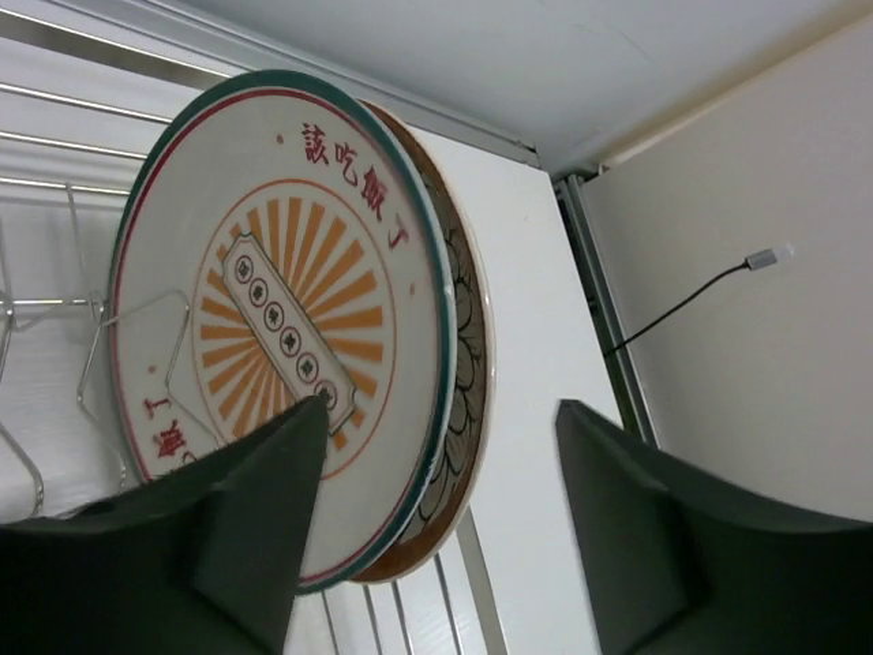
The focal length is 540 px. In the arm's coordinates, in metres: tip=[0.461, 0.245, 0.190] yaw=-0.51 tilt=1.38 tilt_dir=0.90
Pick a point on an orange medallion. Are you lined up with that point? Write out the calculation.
Orange medallion: at (273, 314)
Spot straight below the gripper: (191, 504)
Offset right in the picture ≈ -0.020 m, ignoring height (the point only appears right of the landing spot because of the viewpoint)
Offset up in the picture ≈ 0.056 m
Picture right, in the arm's axes = (cos(yaw), sin(yaw)) = (cos(-0.51), sin(-0.51)) = (0.873, -0.488)
Picture up, in the arm's axes = (-sin(yaw), cos(yaw)) = (0.488, 0.873)
Move = offset right · picture right + offset up · picture up = -0.020 · (0.873, -0.488) + 0.056 · (0.488, 0.873) = (0.010, 0.059) m
Goal = tip + move = (0.461, 0.245) + (0.010, 0.059) = (0.471, 0.304) m
Distance to move = √(0.010² + 0.059²) = 0.060 m
Lined up (within 0.02 m)? 0.060 ≥ 0.02, so no
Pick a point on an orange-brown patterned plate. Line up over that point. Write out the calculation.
Orange-brown patterned plate: at (468, 341)
Spot straight below the gripper: (191, 504)
Offset right in the picture ≈ 0.011 m
Offset up in the picture ≈ 0.025 m
Picture right, in the arm's axes = (cos(yaw), sin(yaw)) = (cos(-0.51), sin(-0.51)) = (0.873, -0.488)
Picture up, in the arm's axes = (-sin(yaw), cos(yaw)) = (0.488, 0.873)
Move = offset right · picture right + offset up · picture up = 0.011 · (0.873, -0.488) + 0.025 · (0.488, 0.873) = (0.022, 0.016) m
Goal = tip + move = (0.461, 0.245) + (0.022, 0.016) = (0.483, 0.261) m
Distance to move = √(0.022² + 0.016²) = 0.027 m
Lined up before moving (within 0.02 m)? 0.027 ≥ 0.02, so no
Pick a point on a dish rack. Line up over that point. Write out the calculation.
Dish rack: at (41, 314)
Spot straight below the gripper: (191, 504)
Offset right in the picture ≈ -0.091 m
Offset up in the picture ≈ 0.080 m
Picture right, in the arm's axes = (cos(yaw), sin(yaw)) = (cos(-0.51), sin(-0.51)) = (0.873, -0.488)
Picture up, in the arm's axes = (-sin(yaw), cos(yaw)) = (0.488, 0.873)
Move = offset right · picture right + offset up · picture up = -0.091 · (0.873, -0.488) + 0.080 · (0.488, 0.873) = (-0.040, 0.114) m
Goal = tip + move = (0.461, 0.245) + (-0.040, 0.114) = (0.421, 0.359) m
Distance to move = √((-0.040)² + 0.114²) = 0.121 m
Lined up before moving (within 0.02 m)? 0.121 ≥ 0.02, so no
